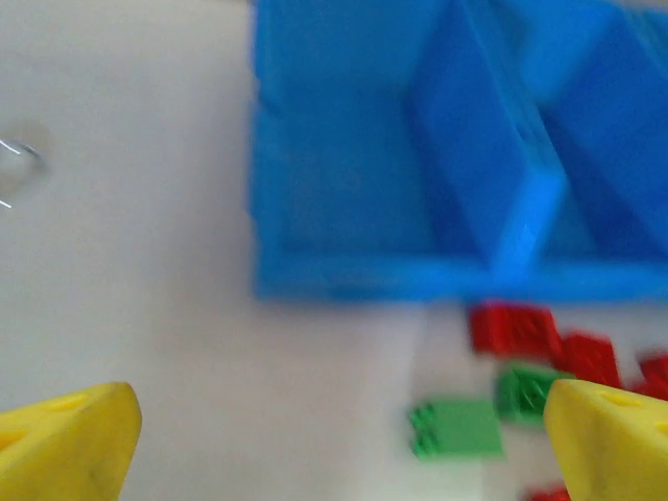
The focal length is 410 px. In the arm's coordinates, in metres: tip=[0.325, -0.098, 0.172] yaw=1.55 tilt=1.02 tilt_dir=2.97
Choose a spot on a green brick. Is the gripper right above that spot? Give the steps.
Green brick: at (457, 428)
Spot straight below the gripper: (274, 461)
Offset right in the image ≈ 0.095 m
Offset up in the image ≈ 0.015 m
Image right, in the arm's axes = (cos(yaw), sin(yaw)) = (cos(1.55), sin(1.55)) = (0.021, 1.000)
Image up, in the arm's axes = (-sin(yaw), cos(yaw)) = (-1.000, 0.021)
Move = offset right × image right + offset up × image up = 0.095 × (0.021, 1.000) + 0.015 × (-1.000, 0.021) = (-0.013, 0.095) m
New position = tip + move = (0.325, -0.098) + (-0.013, 0.095) = (0.312, -0.003) m
Length of the move = √((-0.013)² + 0.095²) = 0.096 m
Lined up (within 0.02 m)? 0.096 ≥ 0.02, so no
